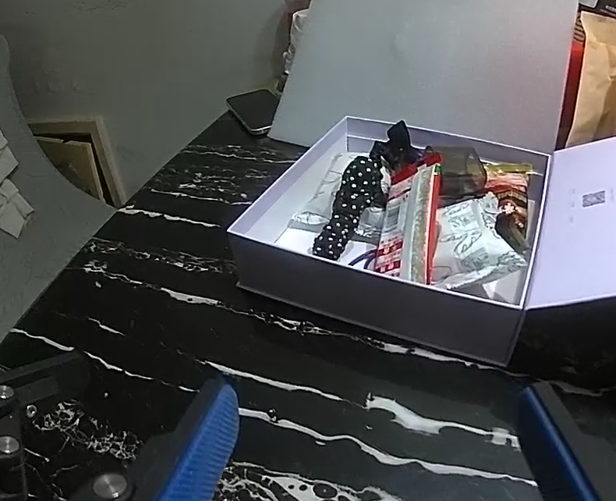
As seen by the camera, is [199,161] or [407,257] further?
[199,161]

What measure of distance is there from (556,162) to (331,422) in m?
0.307

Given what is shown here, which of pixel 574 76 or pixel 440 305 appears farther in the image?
pixel 574 76

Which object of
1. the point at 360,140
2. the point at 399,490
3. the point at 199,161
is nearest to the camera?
the point at 399,490

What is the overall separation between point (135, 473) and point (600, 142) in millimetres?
450

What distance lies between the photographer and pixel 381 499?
0.250m

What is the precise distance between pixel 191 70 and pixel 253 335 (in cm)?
66.2

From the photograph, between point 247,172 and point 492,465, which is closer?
point 492,465

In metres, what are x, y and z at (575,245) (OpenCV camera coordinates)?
(0.180, -0.004, 0.289)

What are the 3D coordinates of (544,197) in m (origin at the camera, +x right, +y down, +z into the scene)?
(0.195, -0.045, 0.361)

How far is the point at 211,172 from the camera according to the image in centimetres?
55.9

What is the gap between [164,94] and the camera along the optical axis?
90.7 centimetres

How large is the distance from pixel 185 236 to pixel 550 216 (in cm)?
33.4

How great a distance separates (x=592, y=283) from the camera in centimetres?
25.1

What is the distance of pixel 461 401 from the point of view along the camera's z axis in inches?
11.60

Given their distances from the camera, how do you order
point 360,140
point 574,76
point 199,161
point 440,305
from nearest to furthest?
point 440,305 < point 574,76 < point 360,140 < point 199,161

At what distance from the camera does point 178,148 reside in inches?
38.65

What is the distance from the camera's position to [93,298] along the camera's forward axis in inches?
16.16

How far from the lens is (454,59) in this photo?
45.1 centimetres

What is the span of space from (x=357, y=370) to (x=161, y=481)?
0.838ft

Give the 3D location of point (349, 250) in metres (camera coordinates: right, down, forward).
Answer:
(0.036, 0.000, 0.418)

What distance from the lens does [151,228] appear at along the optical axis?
0.484 metres

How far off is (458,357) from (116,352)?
0.263 metres
